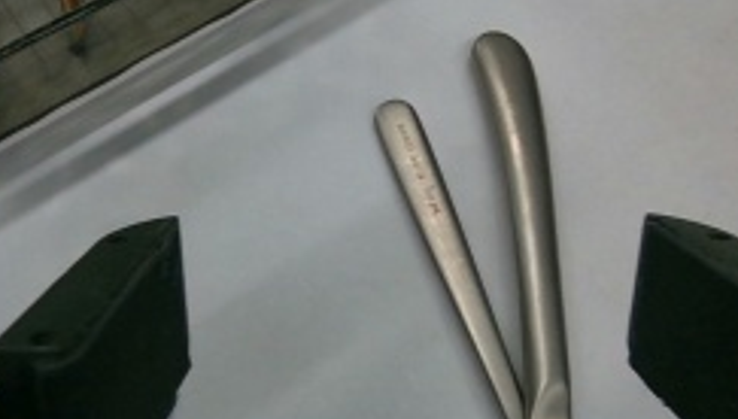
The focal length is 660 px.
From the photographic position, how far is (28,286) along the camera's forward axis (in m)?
0.173

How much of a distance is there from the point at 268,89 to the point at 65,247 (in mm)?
73

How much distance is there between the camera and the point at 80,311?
0.072m

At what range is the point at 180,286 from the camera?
9.4 centimetres

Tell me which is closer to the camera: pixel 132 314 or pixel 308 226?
pixel 132 314

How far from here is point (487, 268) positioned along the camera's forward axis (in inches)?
7.13

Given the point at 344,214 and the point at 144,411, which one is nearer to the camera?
the point at 144,411

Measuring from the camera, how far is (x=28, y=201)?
181mm

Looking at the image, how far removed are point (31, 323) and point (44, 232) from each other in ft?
0.401

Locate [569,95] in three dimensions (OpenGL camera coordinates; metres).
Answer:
(0.061, 0.035, -0.202)

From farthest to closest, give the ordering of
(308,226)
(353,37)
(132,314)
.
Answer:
(353,37)
(308,226)
(132,314)

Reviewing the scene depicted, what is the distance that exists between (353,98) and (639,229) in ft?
0.297

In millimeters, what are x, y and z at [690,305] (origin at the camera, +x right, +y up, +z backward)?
(41, -12, -85)

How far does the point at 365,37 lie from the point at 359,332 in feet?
0.302

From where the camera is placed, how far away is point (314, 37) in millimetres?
205

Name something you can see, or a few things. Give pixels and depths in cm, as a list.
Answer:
- steel knife (526,302): 17.4 cm

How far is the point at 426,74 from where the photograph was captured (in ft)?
0.664

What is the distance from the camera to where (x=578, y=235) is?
0.611 feet
